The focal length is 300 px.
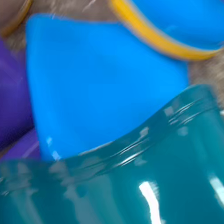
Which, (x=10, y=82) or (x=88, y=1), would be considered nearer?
(x=10, y=82)

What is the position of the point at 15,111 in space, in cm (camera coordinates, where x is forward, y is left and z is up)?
(27.2, 8.4, -0.1)

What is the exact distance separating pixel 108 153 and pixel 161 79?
11.8cm

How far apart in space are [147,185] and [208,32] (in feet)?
0.44

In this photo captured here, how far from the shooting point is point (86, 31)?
303 millimetres

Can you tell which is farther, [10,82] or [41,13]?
[41,13]

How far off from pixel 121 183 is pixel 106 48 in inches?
5.82

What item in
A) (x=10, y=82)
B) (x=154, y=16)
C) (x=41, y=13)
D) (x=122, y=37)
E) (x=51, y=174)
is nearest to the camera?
(x=51, y=174)

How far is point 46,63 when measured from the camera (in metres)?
0.27

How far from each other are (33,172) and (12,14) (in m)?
0.28

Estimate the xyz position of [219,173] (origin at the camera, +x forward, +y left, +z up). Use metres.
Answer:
(0.176, -0.066, -0.035)

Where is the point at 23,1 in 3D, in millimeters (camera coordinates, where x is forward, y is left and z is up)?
(417, 111, 126)

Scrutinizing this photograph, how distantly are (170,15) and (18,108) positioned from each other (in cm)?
14.7

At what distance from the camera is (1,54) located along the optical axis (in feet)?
0.84

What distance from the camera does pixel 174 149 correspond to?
19.2 cm

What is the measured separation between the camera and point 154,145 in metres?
0.20

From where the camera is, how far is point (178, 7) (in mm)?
236

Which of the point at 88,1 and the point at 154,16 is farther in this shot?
the point at 88,1

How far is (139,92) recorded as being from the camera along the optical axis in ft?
0.93

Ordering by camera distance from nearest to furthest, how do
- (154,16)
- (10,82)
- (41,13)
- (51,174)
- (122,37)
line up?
(51,174) → (154,16) → (10,82) → (122,37) → (41,13)

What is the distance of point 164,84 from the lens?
0.29 m

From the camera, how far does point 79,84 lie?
0.27m
